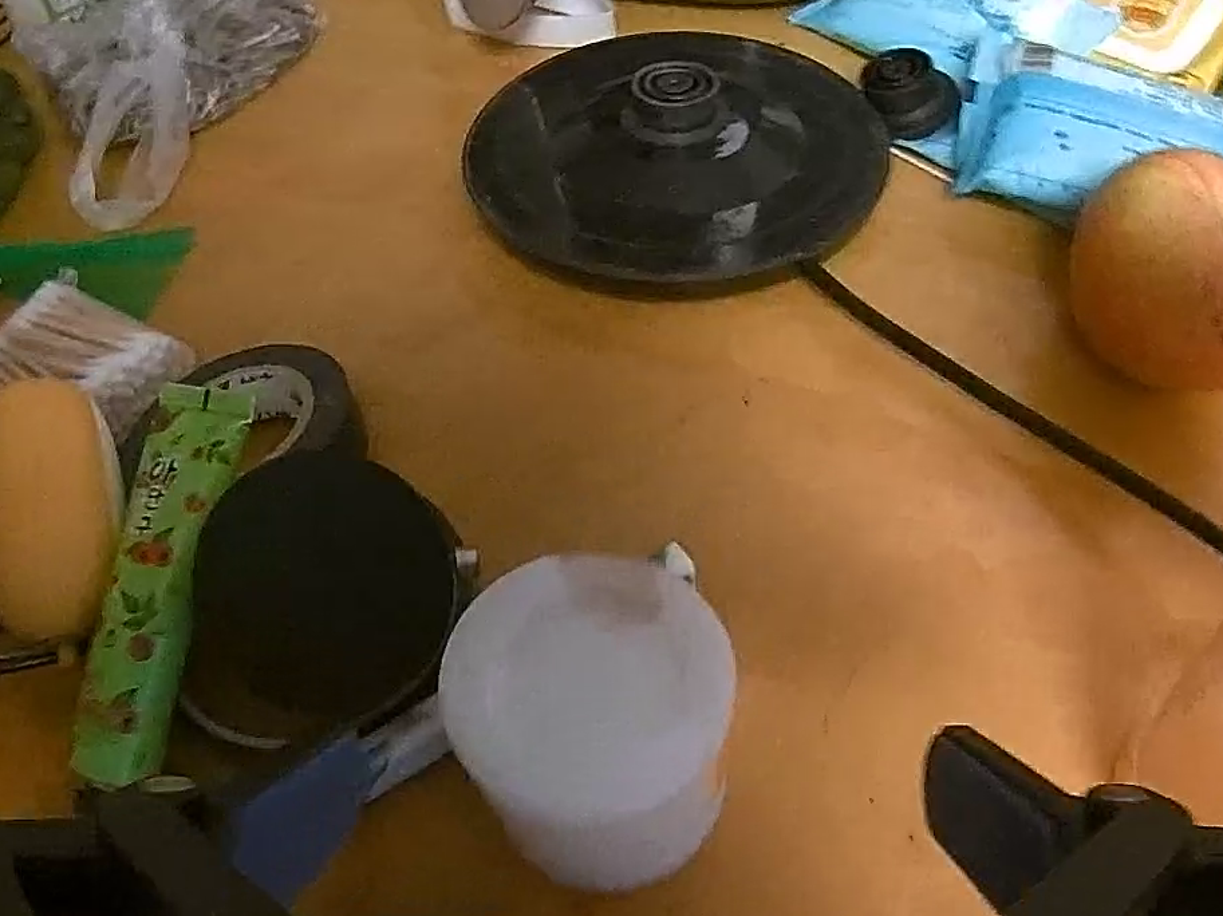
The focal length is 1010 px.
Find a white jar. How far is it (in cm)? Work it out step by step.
Pixel: (591, 714)
Edges: (474, 784), (733, 649)
Size in the image = √((733 − 474)² + (784 − 649)²) = 292 px
True size ≈ 5.2 cm
Depth = focal length × true size / size in the image = 1010 × 5.2 / 292 = 18.0 cm
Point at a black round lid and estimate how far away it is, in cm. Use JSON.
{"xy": [316, 593], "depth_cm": 20.3}
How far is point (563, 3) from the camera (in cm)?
40.2
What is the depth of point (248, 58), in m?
0.40
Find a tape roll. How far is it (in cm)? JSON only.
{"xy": [283, 386], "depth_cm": 28.0}
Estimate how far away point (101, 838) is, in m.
0.08
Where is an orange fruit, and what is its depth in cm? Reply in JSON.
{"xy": [1194, 272], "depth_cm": 24.1}
